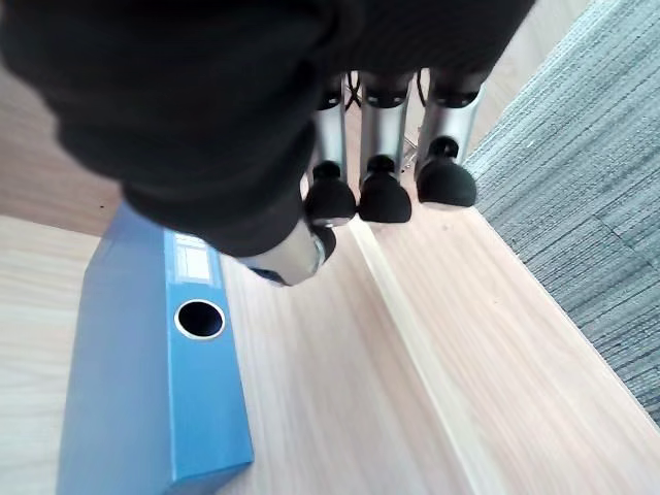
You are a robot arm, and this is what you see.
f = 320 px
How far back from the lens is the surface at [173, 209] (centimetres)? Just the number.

6.6

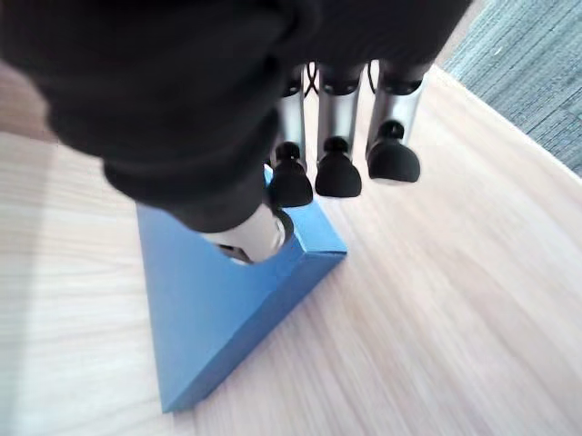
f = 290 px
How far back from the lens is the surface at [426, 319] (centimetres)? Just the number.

15.1

